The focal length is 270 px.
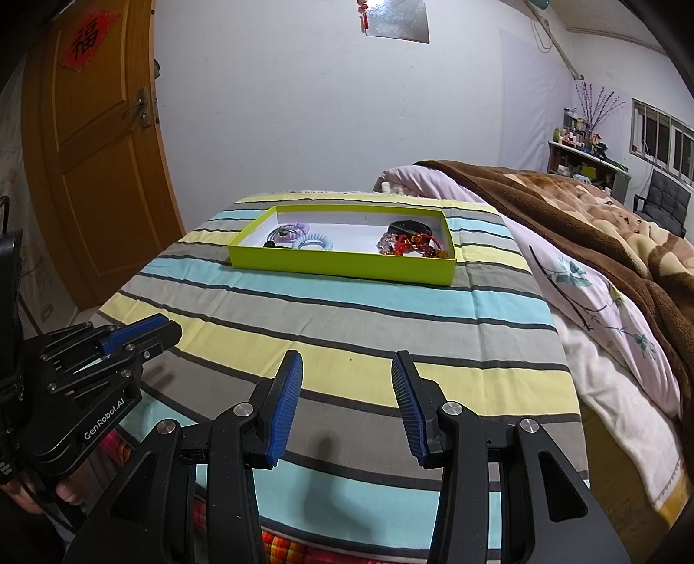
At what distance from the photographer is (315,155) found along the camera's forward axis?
1.293m

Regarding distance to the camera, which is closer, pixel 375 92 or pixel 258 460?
pixel 258 460

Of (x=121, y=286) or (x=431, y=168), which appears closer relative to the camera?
(x=431, y=168)

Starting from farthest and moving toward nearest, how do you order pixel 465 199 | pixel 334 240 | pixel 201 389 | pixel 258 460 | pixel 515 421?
pixel 465 199, pixel 334 240, pixel 201 389, pixel 515 421, pixel 258 460

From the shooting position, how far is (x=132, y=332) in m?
0.137

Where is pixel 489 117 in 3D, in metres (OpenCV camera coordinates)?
(0.997, -1.192, 1.347)

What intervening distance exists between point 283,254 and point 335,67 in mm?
1317

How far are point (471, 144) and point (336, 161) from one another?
3.087 ft

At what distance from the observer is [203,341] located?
0.235 metres

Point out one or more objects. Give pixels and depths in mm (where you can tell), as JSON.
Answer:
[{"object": "brown blanket", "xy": [586, 208]}, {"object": "black band", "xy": [408, 227]}, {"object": "striped bedspread", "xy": [347, 330], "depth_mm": 242}, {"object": "shallow lime-green box", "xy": [338, 265], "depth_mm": 299}, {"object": "light blue coil", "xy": [312, 243]}, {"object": "wooden door", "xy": [96, 174]}]

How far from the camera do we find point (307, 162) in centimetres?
130.5

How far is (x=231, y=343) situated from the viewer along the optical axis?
233 millimetres

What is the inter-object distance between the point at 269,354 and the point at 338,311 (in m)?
0.080

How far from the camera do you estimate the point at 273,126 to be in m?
1.145

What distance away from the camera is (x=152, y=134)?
28.18 inches

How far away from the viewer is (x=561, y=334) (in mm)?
346

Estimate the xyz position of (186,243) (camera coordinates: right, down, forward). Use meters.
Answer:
(-0.288, -0.087, 0.420)

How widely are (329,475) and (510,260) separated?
33.4 centimetres
